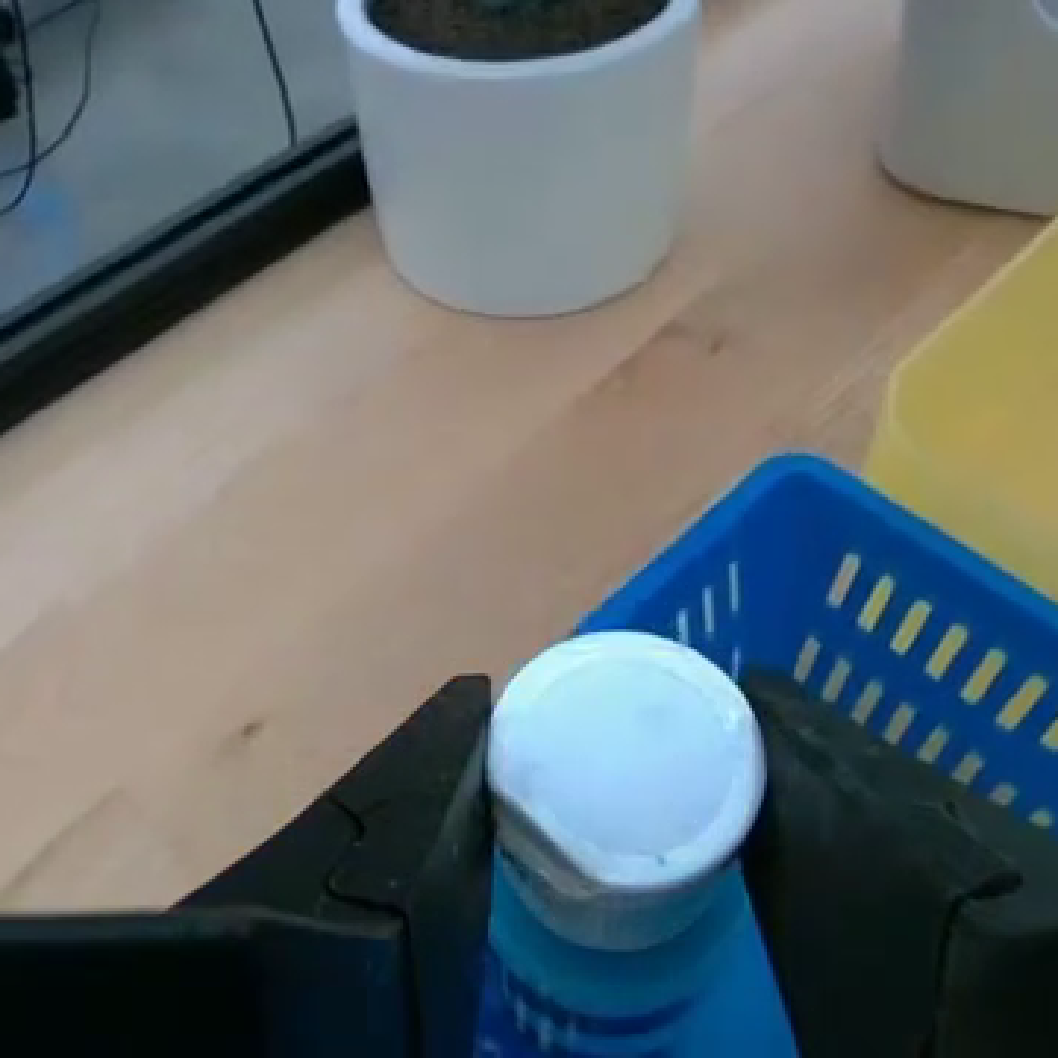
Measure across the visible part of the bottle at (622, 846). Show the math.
Actual span ≈ 2.2 cm
Endpoints: (498, 842), (736, 850)
Span in the image = sqrt((736 - 498)^2 + (850 - 842)^2) = 238 px
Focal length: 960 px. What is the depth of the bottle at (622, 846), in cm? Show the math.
Distance from the camera = focal length * actual span / span in the image = 960 * 2.2 / 238 = 8.9 cm
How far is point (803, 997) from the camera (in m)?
0.08
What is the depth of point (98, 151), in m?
2.05
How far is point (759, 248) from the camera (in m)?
0.29
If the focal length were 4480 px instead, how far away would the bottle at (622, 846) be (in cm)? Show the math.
Distance from the camera = focal length * actual span / span in the image = 4480 * 2.2 / 238 = 41.4 cm
